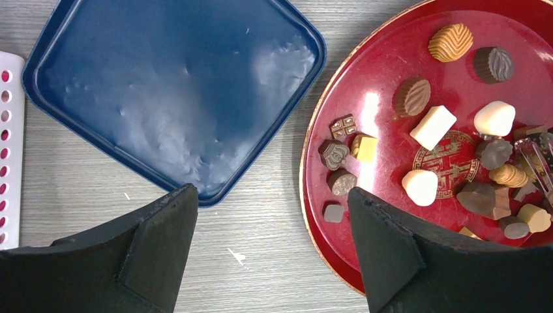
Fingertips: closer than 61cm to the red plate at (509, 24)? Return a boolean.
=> True
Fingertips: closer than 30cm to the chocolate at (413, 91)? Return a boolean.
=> True
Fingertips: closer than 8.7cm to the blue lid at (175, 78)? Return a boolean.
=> False
